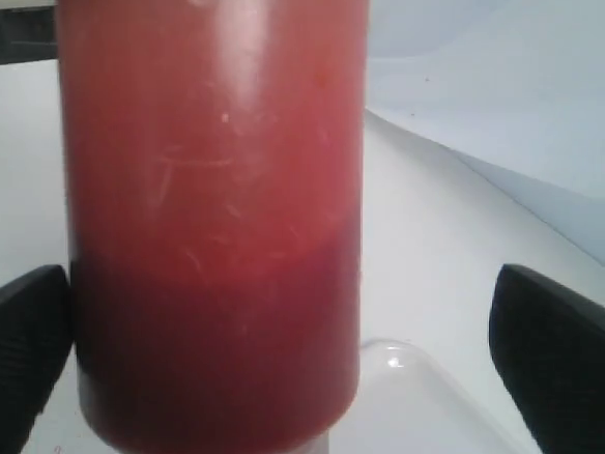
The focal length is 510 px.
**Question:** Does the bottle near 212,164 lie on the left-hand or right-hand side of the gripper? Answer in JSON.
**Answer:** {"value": "left"}

